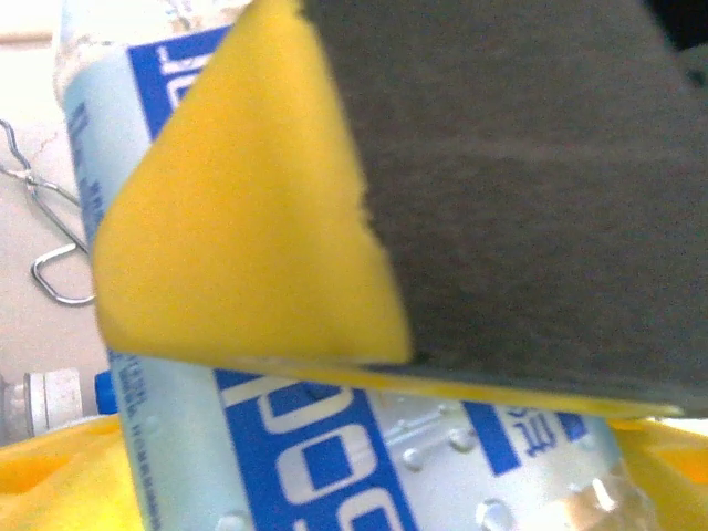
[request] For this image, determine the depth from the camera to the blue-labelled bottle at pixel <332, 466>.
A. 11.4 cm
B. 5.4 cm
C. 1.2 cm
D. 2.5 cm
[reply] B
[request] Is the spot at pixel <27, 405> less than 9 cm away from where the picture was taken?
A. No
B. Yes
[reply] A
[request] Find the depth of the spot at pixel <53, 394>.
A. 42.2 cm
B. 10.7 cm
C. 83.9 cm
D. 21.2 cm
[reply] D
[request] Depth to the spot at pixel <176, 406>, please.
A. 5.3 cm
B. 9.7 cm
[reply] A
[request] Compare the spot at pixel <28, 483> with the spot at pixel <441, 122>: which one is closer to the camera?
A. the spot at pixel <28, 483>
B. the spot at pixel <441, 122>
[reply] B
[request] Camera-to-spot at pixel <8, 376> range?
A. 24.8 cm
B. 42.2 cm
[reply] A
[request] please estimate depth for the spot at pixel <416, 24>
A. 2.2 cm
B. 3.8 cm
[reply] B
